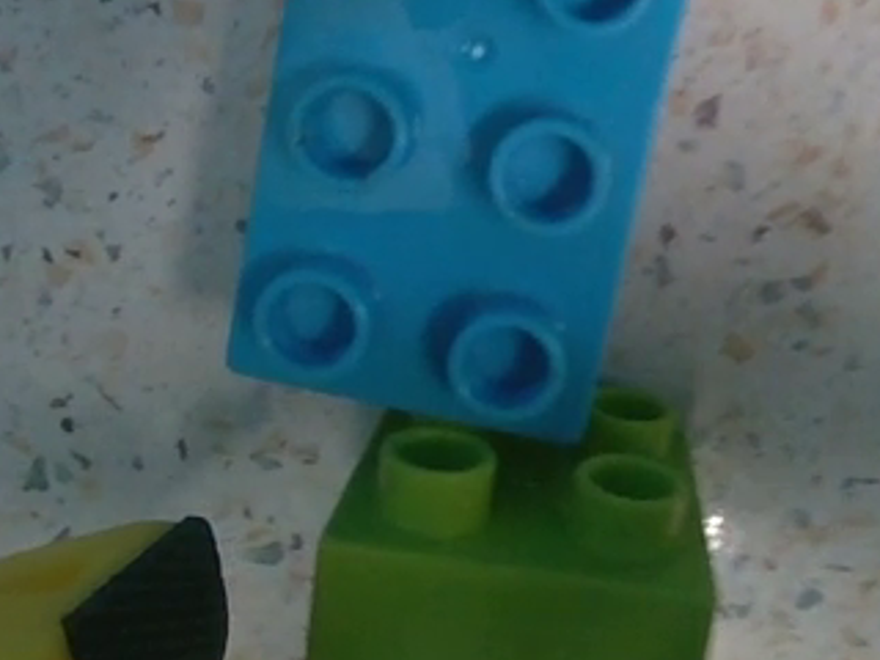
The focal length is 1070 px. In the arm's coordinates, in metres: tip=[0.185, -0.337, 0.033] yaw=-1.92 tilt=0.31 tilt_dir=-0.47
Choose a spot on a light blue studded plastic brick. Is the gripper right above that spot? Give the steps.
Light blue studded plastic brick: pixel (479, 26)
Where the gripper would land: (616, 581)
Error right in the picture ≈ -0.011 m
Error up in the picture ≈ 0.047 m
Picture right, in the arm's axes = (cos(yaw), sin(yaw)) = (cos(-1.92), sin(-1.92)) = (-0.342, -0.940)
Picture up, in the arm's axes = (-sin(yaw), cos(yaw)) = (0.940, -0.342)
Move = error right × picture right + error up × picture up = -0.011 × (-0.342, -0.940) + 0.047 × (0.940, -0.342) = (0.048, -0.006) m
Goal = tip + move = (0.185, -0.337) + (0.048, -0.006) = (0.233, -0.343) m
Distance to move = √(0.048² + (-0.006)²) = 0.048 m
Lined up (within 0.02 m)? 0.048 ≥ 0.02, so no
